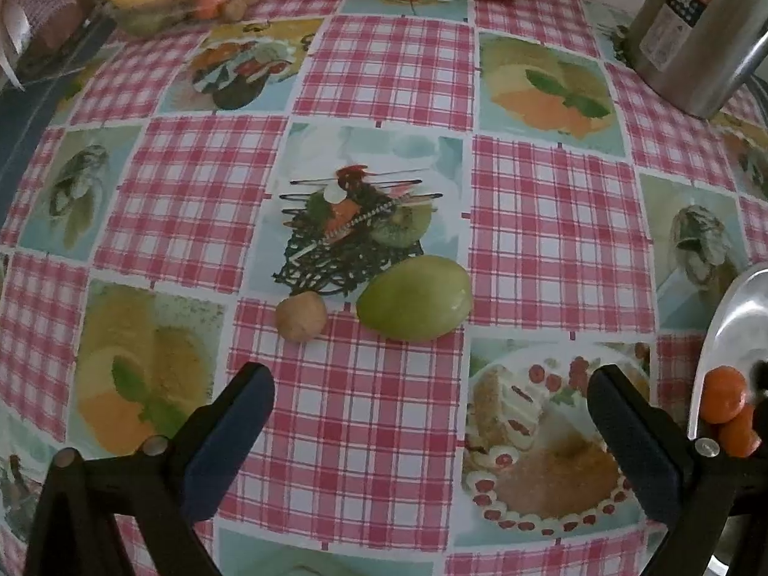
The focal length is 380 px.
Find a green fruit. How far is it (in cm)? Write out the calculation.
Position in the image: (419, 300)
Endpoints: (359, 298), (471, 298)
Span in pixels = 471 - 359 = 112 px
True span ~ 5.0 cm
Depth = focal length * true span / span in pixels = 380 * 5.0 / 112 = 17.0 cm
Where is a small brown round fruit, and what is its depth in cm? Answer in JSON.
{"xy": [299, 316], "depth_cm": 16.4}
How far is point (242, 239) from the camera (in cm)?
19.4
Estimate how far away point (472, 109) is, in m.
0.24
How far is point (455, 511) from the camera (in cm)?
15.4
